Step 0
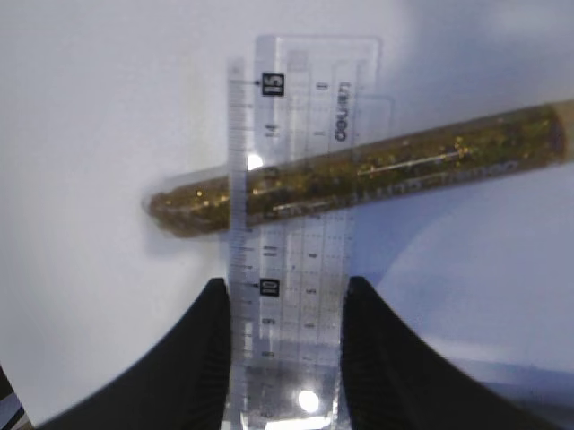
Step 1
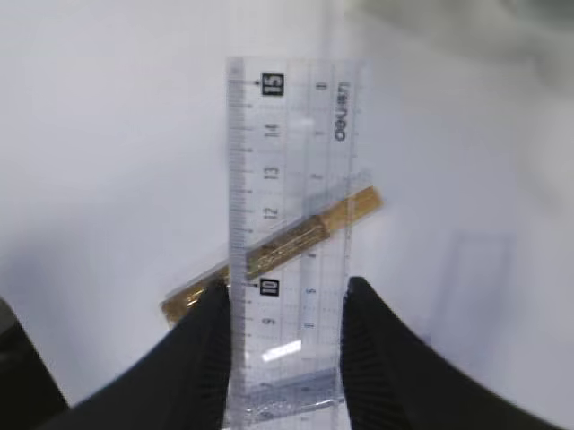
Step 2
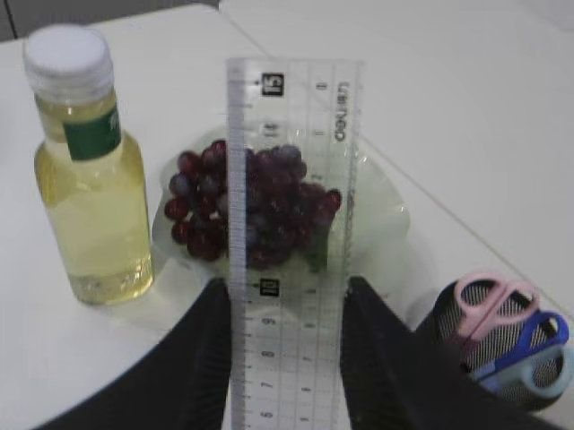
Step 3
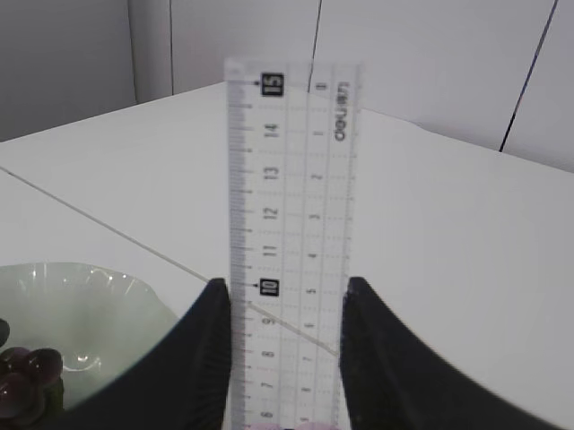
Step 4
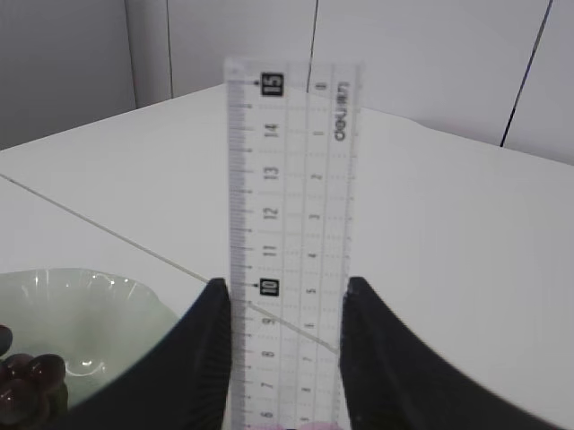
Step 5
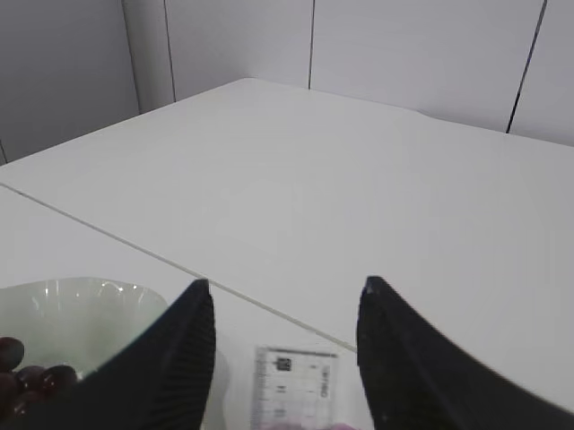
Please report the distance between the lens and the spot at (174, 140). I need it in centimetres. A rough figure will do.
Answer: 71 cm
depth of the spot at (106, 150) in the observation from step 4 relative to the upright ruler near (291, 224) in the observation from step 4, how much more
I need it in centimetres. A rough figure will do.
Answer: 54 cm
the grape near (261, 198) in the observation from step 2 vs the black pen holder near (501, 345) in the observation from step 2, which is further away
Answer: the black pen holder
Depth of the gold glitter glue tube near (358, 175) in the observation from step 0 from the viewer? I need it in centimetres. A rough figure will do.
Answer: 10 cm
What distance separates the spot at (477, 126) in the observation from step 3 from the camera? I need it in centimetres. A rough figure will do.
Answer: 80 cm
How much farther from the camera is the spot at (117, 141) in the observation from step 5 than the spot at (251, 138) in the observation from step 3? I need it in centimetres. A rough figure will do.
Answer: 60 cm
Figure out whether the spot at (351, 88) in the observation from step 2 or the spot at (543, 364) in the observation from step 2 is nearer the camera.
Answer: the spot at (351, 88) in the observation from step 2
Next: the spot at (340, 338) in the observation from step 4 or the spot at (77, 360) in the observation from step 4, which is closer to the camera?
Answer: the spot at (340, 338) in the observation from step 4
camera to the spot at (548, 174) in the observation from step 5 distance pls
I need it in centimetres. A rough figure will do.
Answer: 61 cm
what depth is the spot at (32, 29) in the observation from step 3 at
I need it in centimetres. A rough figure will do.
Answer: 95 cm
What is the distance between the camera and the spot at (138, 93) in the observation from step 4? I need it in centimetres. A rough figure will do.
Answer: 128 cm
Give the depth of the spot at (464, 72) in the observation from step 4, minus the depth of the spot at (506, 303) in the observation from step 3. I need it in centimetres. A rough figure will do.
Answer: 36 cm
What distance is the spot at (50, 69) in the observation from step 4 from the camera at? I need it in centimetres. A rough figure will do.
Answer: 102 cm
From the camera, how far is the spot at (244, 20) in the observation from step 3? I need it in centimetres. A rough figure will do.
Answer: 99 cm
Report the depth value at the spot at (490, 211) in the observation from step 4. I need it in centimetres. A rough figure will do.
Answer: 56 cm
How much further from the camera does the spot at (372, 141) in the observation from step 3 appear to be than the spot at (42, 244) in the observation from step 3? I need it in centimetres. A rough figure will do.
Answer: 31 cm
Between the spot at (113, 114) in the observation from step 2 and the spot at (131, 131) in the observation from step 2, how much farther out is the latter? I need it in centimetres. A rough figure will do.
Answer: 24 cm
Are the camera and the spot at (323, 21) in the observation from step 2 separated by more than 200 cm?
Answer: nope
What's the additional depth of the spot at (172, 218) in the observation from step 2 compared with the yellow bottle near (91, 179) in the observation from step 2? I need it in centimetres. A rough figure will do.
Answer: 8 cm
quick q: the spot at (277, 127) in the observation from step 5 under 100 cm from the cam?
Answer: yep
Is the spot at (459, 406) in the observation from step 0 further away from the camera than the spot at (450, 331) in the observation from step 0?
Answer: nope
